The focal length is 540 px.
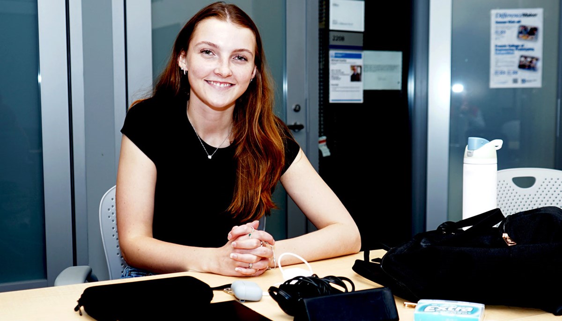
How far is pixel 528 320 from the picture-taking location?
91cm

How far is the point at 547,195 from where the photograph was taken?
6.09 ft

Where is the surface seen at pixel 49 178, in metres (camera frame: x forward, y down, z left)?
(2.67, 0.09, 1.15)

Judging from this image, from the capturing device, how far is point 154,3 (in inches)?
112

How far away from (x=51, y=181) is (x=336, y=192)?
2.01 metres

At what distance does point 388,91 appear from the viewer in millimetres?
3740

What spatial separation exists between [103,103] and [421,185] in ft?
6.47

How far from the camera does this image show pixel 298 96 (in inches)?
127

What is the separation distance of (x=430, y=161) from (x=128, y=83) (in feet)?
5.86

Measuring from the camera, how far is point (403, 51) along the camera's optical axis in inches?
148

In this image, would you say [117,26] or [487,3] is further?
[487,3]

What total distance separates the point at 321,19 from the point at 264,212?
6.79ft

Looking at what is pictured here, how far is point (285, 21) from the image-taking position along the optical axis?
10.4 ft

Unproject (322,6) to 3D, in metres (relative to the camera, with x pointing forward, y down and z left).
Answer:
(3.43, -0.99, -0.27)

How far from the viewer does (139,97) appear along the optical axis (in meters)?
2.73

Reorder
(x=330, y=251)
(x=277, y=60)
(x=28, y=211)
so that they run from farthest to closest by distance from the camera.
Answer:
1. (x=277, y=60)
2. (x=28, y=211)
3. (x=330, y=251)

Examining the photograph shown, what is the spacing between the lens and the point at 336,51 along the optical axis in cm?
354

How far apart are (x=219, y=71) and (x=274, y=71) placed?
1.66 m

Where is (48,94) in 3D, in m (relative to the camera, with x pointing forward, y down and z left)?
(2.64, -0.32, 1.15)

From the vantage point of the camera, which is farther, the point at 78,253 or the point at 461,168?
the point at 461,168

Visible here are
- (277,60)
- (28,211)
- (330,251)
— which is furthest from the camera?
(277,60)

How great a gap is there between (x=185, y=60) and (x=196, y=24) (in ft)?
0.43

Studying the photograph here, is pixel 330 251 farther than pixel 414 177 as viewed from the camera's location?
No
